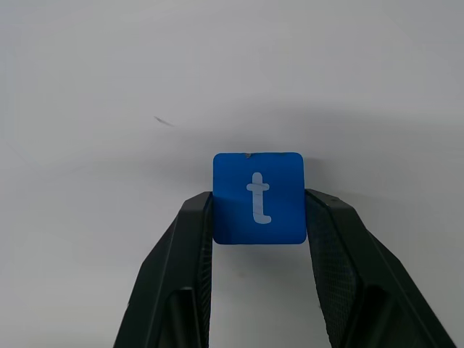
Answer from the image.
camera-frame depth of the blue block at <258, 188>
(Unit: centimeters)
About 9.4 cm from the camera.
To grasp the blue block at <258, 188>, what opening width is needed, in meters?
Probably around 0.030 m.
